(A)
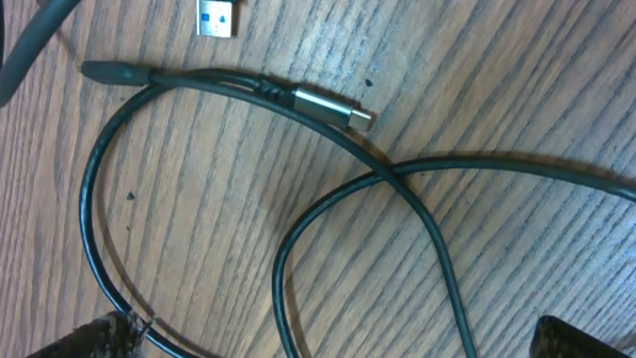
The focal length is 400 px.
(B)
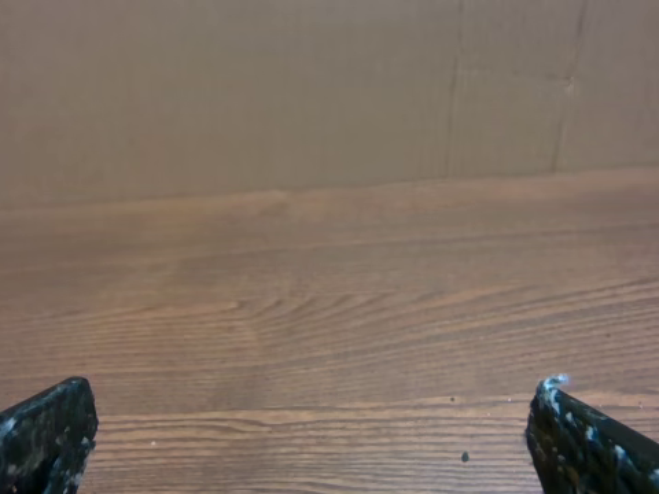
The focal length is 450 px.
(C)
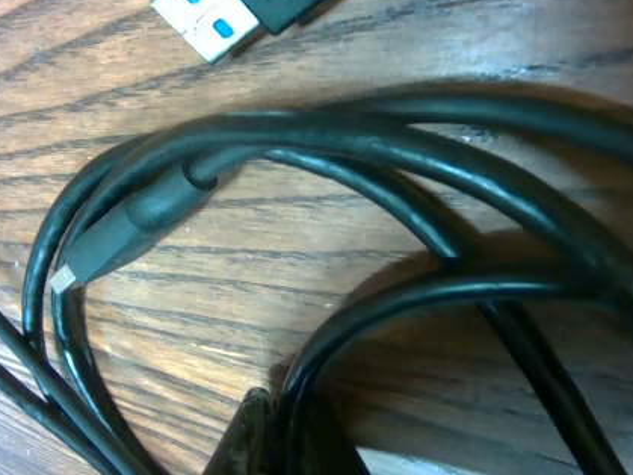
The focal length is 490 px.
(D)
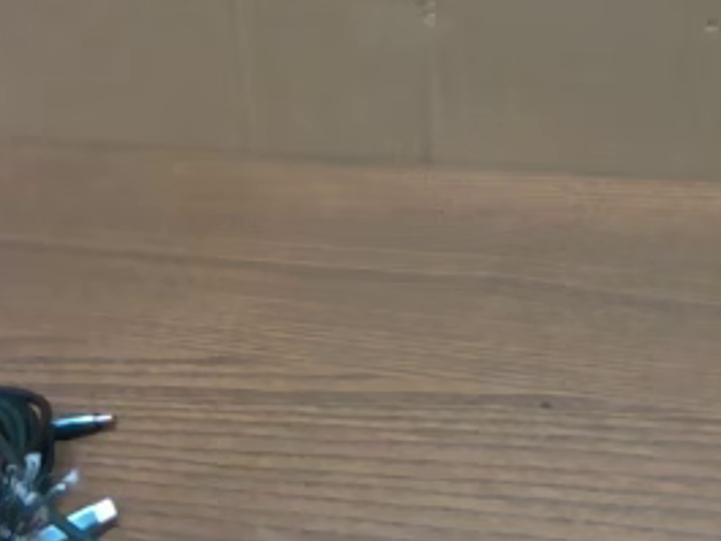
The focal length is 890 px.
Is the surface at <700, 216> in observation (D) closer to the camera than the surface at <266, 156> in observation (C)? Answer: nope
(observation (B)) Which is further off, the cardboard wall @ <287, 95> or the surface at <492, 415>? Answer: the cardboard wall @ <287, 95>
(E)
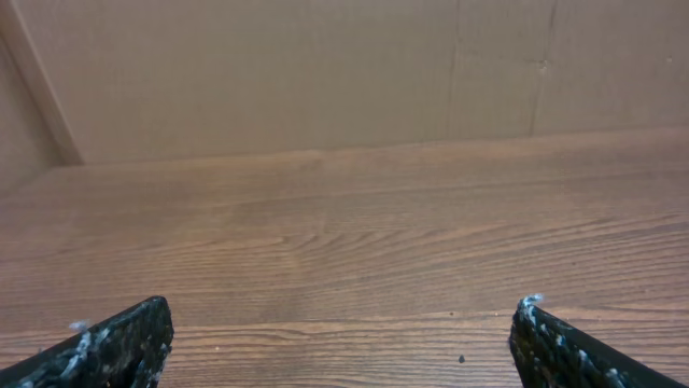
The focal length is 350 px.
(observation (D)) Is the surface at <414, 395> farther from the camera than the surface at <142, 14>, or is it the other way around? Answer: the surface at <142, 14>
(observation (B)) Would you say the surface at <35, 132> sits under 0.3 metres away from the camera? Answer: nope
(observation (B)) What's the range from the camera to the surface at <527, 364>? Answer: around 0.321 metres
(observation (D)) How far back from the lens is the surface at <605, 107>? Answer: around 0.587 metres
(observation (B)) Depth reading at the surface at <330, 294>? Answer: around 0.405 metres
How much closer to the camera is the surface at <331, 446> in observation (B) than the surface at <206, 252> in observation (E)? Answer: 0.120 metres
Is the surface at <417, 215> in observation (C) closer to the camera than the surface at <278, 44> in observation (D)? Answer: yep
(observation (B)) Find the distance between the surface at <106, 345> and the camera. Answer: around 0.363 metres
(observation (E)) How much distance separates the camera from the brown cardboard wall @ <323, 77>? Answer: around 0.565 metres
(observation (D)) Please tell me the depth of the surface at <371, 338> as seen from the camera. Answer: around 0.461 metres
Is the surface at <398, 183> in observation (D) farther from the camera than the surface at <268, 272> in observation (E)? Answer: yep
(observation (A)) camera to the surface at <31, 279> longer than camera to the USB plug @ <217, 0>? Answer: yep
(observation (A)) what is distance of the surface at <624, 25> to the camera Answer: around 0.116 metres
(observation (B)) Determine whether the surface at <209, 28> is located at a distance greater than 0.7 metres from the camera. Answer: nope
